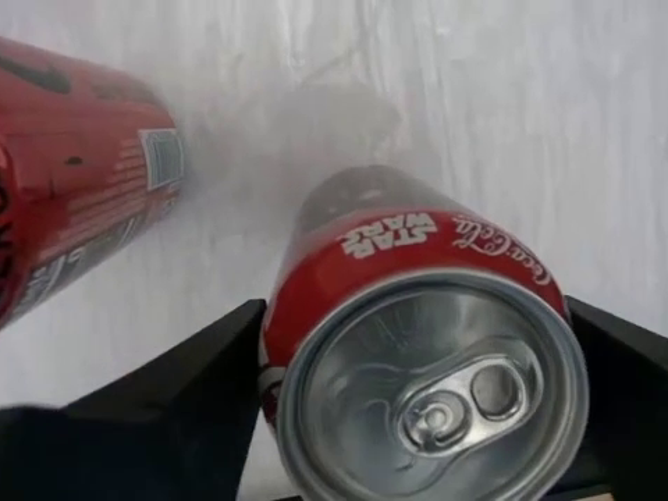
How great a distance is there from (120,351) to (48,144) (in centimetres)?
13.1

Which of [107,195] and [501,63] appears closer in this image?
[107,195]

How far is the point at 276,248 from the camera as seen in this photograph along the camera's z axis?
0.625 feet

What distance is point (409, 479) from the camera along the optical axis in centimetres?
8.0

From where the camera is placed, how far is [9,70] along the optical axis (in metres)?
0.091

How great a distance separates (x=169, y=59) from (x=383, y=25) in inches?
3.20

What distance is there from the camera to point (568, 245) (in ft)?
0.640

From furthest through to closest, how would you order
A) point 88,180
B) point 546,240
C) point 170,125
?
1. point 546,240
2. point 170,125
3. point 88,180

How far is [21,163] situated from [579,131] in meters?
0.191

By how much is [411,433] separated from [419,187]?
0.118 metres

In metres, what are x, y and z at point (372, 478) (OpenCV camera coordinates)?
(0.007, 0.040, 0.080)

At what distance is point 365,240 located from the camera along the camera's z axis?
0.079m

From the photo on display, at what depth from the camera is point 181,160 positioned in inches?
7.02

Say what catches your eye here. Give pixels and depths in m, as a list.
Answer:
- upright red cola can (426, 369): 0.077 m

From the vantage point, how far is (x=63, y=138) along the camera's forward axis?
0.097m

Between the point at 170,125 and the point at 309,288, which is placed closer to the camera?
the point at 309,288

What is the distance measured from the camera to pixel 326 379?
7.6 centimetres

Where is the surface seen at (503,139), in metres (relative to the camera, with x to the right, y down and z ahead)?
(0.070, -0.046, 0.182)
